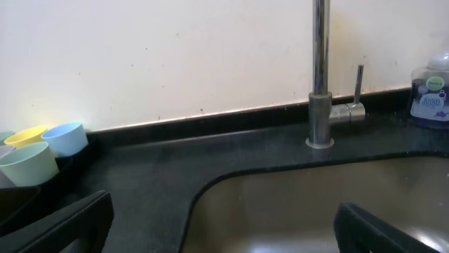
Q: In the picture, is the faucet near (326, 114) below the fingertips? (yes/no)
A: No.
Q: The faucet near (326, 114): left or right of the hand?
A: That's right.
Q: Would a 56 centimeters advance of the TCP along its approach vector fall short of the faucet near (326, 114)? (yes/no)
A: No
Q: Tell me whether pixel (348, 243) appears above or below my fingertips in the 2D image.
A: Pixel (348, 243) appears below the fingertips in the 2D image.
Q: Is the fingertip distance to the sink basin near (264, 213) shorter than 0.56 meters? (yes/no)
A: Yes
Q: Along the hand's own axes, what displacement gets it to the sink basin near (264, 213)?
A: It's 6.6 centimeters right, 24.2 centimeters down and 21.3 centimeters forward in the gripper's frame.
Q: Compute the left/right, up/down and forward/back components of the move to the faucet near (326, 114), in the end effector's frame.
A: The fingertips will meet the faucet near (326, 114) after a gripper-frame move of 16.1 centimeters right, 7.9 centimeters down and 26.9 centimeters forward.
